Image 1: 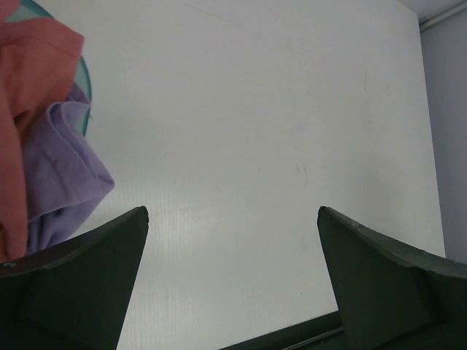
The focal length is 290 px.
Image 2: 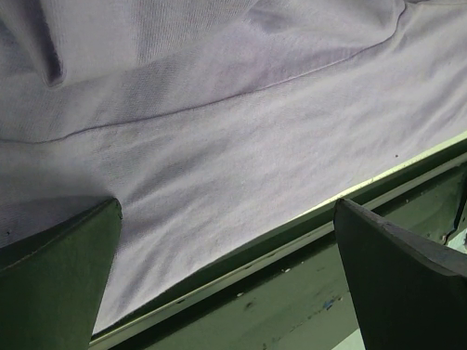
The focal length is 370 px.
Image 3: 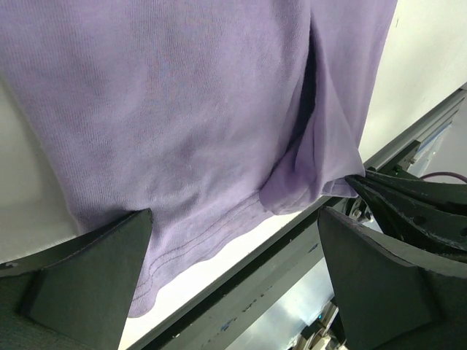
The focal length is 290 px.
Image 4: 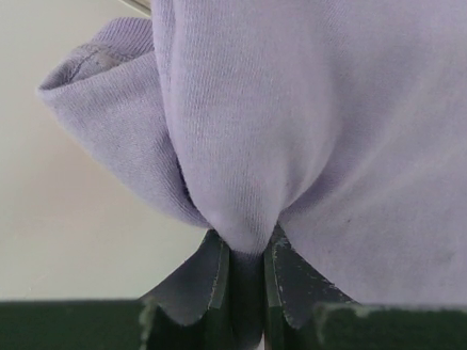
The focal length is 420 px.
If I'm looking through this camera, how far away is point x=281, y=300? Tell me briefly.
The depth of point x=281, y=300 is 0.077 metres.

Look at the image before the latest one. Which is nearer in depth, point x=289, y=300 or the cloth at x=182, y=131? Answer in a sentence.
Between point x=289, y=300 and the cloth at x=182, y=131, the one more in the foreground is the cloth at x=182, y=131.

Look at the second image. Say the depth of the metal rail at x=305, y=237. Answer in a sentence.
The metal rail at x=305, y=237 is at a depth of 0.249 metres.

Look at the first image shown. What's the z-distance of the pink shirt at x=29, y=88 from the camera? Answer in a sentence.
The range from the camera to the pink shirt at x=29, y=88 is 0.174 metres.

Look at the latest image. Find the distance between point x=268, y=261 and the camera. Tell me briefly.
From the lens, point x=268, y=261 is about 0.103 metres away.

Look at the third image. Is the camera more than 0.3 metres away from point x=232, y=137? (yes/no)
no

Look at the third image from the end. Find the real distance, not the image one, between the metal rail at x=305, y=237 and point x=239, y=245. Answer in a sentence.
In the real scene, the metal rail at x=305, y=237 and point x=239, y=245 are separated by 0.067 metres, point to point.

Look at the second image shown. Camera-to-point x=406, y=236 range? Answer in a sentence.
As far as I can tell, point x=406, y=236 is 0.103 metres from the camera.

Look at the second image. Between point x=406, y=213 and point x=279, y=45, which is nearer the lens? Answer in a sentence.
In the comparison between point x=279, y=45 and point x=406, y=213, the closer to the camera is point x=279, y=45.

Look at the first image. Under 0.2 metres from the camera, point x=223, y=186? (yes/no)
no

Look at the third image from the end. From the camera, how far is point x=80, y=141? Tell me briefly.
Looking through the camera, point x=80, y=141 is about 0.125 metres away.

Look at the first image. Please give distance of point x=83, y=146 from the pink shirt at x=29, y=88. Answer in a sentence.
Between point x=83, y=146 and the pink shirt at x=29, y=88, the distance is 0.047 metres.

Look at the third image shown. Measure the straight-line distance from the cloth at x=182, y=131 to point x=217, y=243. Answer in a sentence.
The straight-line distance between the cloth at x=182, y=131 and point x=217, y=243 is 0.101 metres.

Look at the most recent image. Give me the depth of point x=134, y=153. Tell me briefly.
The scene depth at point x=134, y=153 is 0.116 metres.

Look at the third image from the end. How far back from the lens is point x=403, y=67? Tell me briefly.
In camera coordinates, point x=403, y=67 has a depth of 0.229 metres.

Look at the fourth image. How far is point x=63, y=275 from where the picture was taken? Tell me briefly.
The z-distance from the camera to point x=63, y=275 is 0.436 metres.

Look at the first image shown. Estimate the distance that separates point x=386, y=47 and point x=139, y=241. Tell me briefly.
Point x=386, y=47 and point x=139, y=241 are 0.722 metres apart.

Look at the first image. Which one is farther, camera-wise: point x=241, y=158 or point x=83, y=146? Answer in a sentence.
From the camera's viewpoint, the farther of point x=241, y=158 and point x=83, y=146 is point x=241, y=158.

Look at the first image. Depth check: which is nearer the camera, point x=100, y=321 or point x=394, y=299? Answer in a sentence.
Of point x=100, y=321 and point x=394, y=299, the one in front from the camera's view is point x=394, y=299.

